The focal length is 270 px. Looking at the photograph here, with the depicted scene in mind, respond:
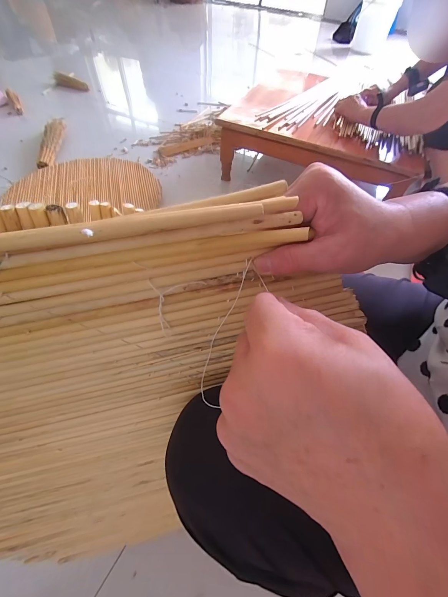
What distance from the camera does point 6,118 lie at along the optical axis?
1.324m

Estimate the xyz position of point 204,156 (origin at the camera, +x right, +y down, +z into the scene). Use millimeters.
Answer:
(-86, -643, 1205)

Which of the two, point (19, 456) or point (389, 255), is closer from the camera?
point (389, 255)

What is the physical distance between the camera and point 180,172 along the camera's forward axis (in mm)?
1126

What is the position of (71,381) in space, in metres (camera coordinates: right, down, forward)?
(-0.129, 0.070, 0.226)

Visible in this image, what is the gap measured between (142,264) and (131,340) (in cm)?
7.1

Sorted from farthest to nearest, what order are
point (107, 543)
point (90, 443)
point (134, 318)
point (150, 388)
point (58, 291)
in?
1. point (107, 543)
2. point (90, 443)
3. point (150, 388)
4. point (134, 318)
5. point (58, 291)

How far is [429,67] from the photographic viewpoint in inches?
37.35

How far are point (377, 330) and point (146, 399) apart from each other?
27.0 centimetres

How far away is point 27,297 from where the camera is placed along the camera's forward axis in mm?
174

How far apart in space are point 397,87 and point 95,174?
119.6 cm

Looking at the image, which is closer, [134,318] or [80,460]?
[134,318]

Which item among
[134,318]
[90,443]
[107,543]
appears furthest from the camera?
[107,543]

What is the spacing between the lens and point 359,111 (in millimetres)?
876

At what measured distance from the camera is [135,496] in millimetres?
367

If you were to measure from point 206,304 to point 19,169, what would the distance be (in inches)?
63.19

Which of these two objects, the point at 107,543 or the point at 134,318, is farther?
the point at 107,543

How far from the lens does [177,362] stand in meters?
0.240

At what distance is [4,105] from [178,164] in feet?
3.564

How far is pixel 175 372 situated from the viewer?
0.247m

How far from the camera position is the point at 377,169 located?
0.831 m

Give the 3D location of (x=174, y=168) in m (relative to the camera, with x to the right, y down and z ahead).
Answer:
(-0.210, -0.552, 1.134)

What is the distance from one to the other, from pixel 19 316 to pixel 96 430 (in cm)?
15.2
